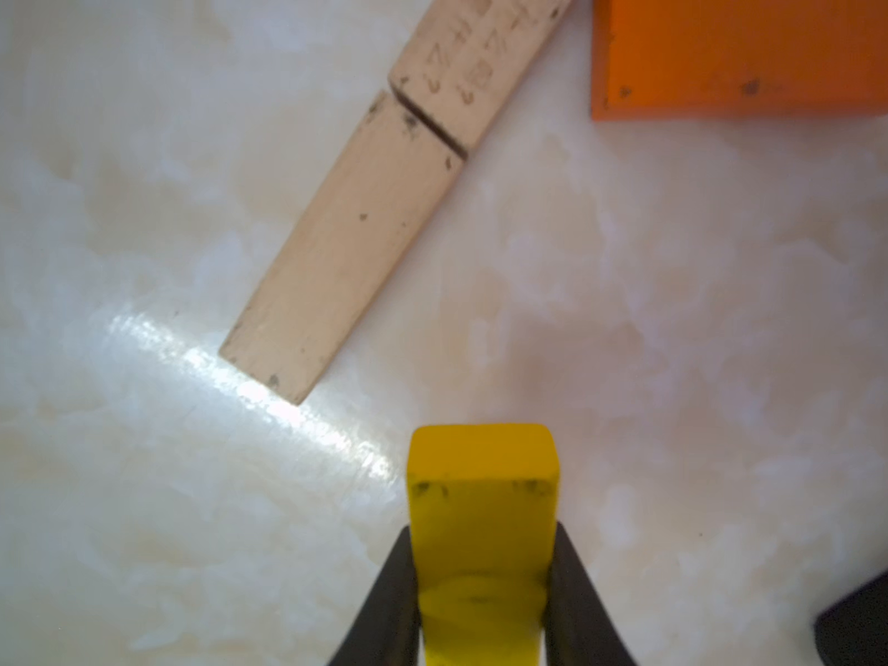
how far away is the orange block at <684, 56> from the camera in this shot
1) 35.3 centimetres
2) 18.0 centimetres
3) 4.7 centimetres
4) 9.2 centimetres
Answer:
4
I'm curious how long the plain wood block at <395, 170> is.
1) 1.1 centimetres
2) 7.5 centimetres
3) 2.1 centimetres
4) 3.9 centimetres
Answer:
2
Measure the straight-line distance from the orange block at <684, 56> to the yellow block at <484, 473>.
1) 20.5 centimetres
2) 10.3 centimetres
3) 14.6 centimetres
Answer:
2
